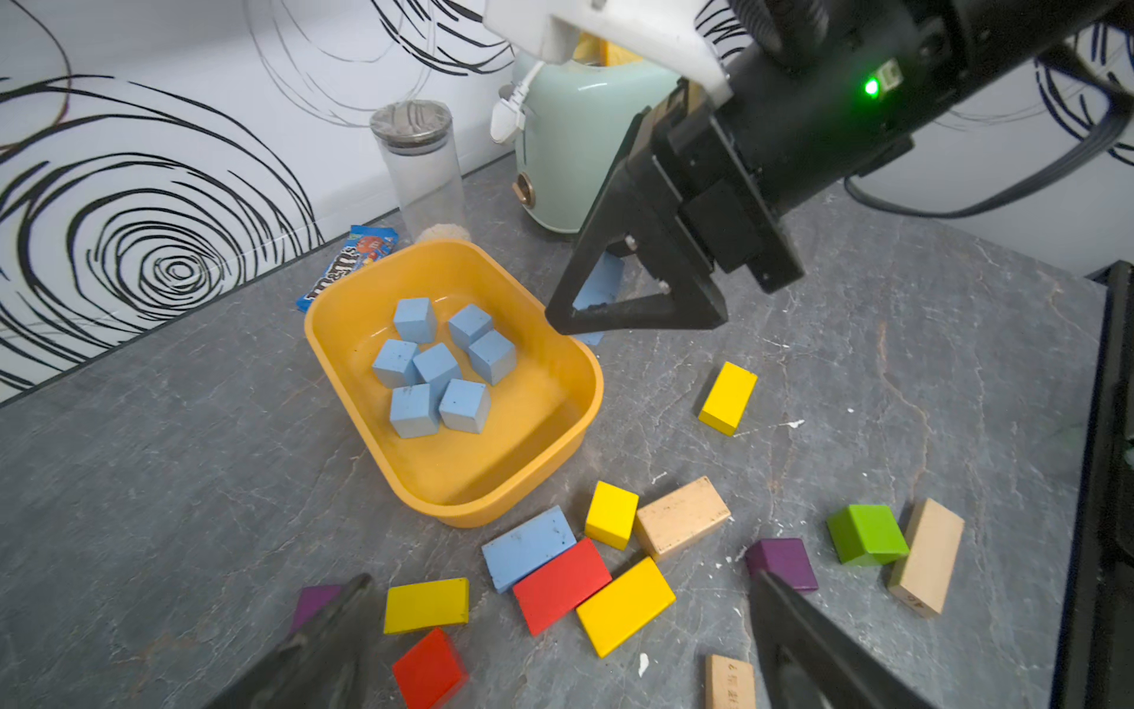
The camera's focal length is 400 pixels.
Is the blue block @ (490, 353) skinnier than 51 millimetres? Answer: yes
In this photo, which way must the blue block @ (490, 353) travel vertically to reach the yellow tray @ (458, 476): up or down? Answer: down
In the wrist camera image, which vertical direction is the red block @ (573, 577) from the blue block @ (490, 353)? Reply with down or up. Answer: down
